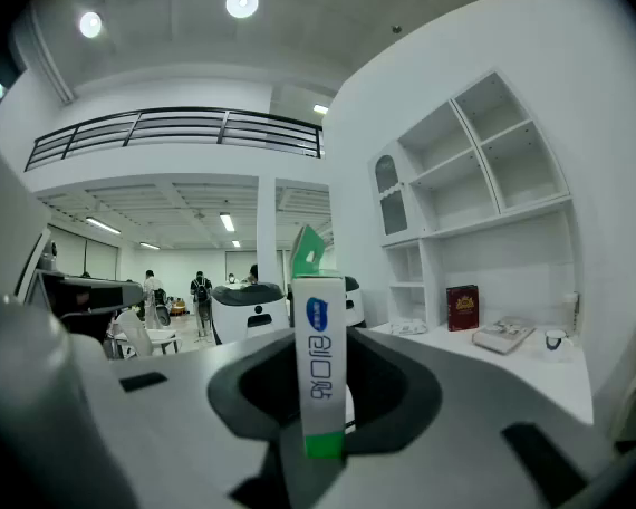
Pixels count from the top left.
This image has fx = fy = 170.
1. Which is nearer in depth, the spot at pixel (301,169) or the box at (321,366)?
The box at (321,366)
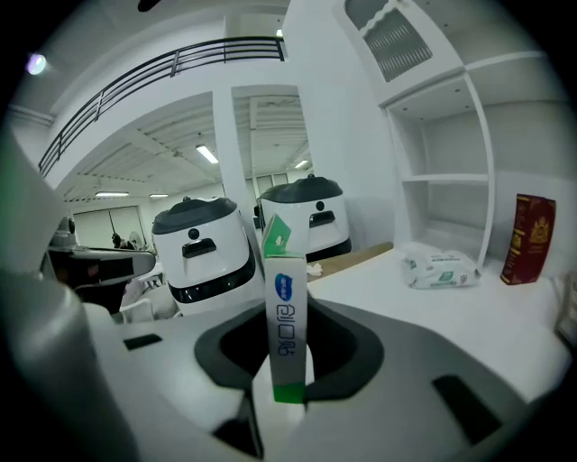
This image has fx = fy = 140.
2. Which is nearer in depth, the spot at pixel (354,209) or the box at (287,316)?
The box at (287,316)
